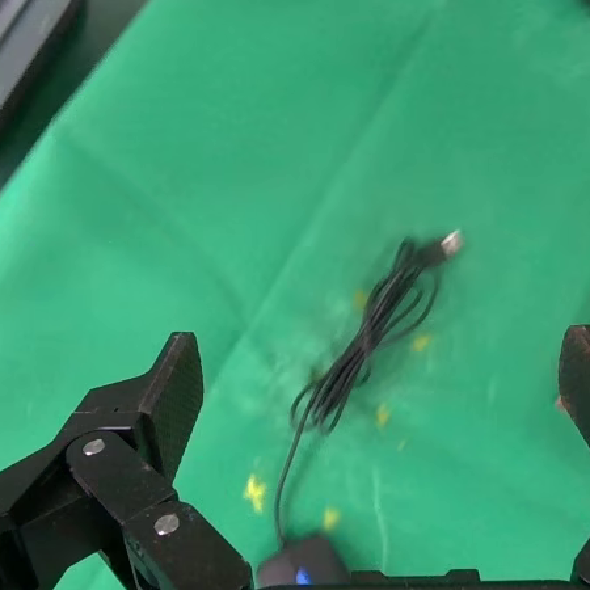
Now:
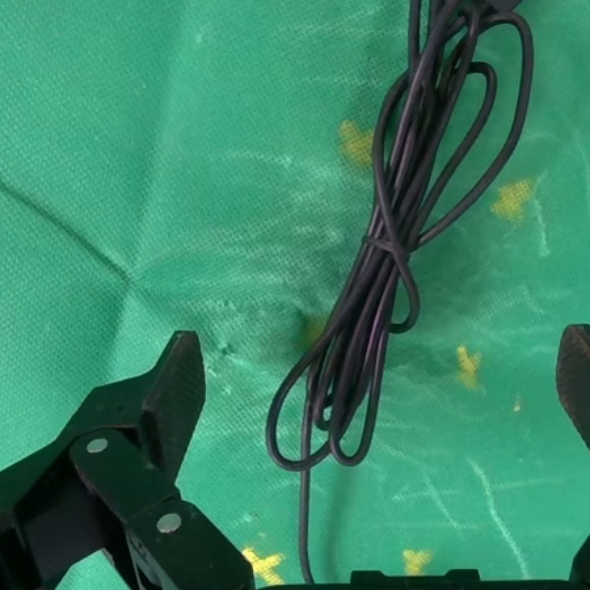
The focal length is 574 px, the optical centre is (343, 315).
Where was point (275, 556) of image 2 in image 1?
[260, 486]
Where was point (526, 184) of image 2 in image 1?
[429, 339]
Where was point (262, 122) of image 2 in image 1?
[324, 281]
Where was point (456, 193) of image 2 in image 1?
[397, 334]
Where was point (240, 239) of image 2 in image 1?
[300, 326]
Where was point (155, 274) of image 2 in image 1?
[260, 331]
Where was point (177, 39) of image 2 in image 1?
[301, 240]
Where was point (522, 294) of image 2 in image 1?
[417, 390]
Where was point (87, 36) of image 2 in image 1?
[268, 230]
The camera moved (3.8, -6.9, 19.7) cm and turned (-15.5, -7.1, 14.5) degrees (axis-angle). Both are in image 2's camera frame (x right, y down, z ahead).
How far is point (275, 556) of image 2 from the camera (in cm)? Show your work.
In image 1: (260, 486)
Lens distortion: small
With the camera's turn undone = (260, 486) rotated by (15.5, 7.1, -14.5) degrees = (357, 332)
Disparity in y = 332 − 556 = -224 px
Pixels from centre = 332 − 315 = 17 px
Depth = (focal length × move down − pixels from centre × move ahead) / disparity = (574 × (-6.9) − 17 × 19.7) / (-224) = (-3960.6 − 334.9) / (-224) = -4295.5 / (-224) = 19.2 cm
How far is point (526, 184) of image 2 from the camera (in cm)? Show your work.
In image 1: (429, 339)
Lens distortion: small
With the camera's turn undone = (429, 339) rotated by (15.5, 7.1, -14.5) degrees = (490, 148)
Disparity in x = 490 − 526 = -36 px
Pixels from centre = 490 − 343 = 147 px
Depth = (focal length × move right − pixels from centre × move ahead) / disparity = (574 × 3.8 − 147 × 19.7) / (-36) = (2181.2 − 2895.9) / (-36) = -714.7 / (-36) = 19.9 cm
